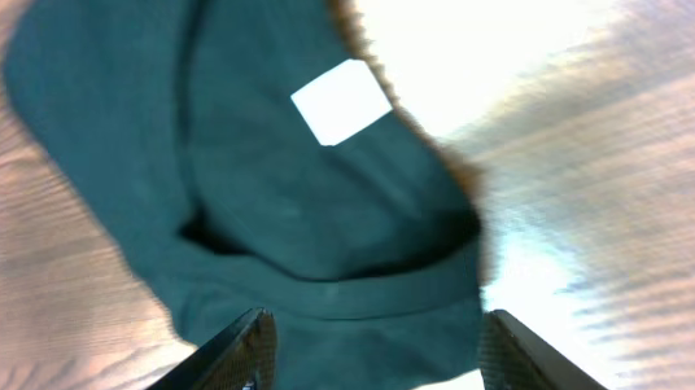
Query: Should the jaws be shifted right to match up with the small white label near (341,101)? Return JSON.
Result: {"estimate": false}
Query: Should the end effector go left or right so it's aligned with the garment near (170,43)? Return JSON.
Result: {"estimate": "left"}
Query: After a 10 centimetres push forward along its pointing axis, is the end effector still shy of the small white label near (341,101)? Return JSON.
Result: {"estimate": true}
Query: Give the depth of the garment near (170,43) relative to the camera. In cm, please. Return JSON.
Result: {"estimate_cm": 23.3}
